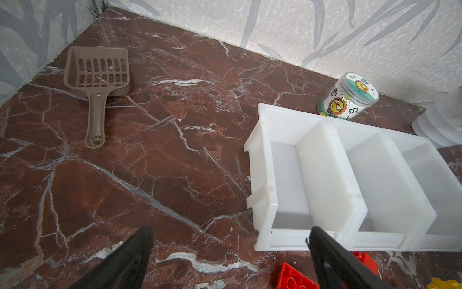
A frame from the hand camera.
Question: Should the arm shift up or down, in the image from its camera, to be aimed at the round jar?
Answer: up

Question: The round jar sideways from the fingers: how far, in millimeters?
Answer: 254 millimetres to the right

Question: What's the approach distance from the fingertips to the round jar, in millimeters?
Answer: roughly 270 millimetres

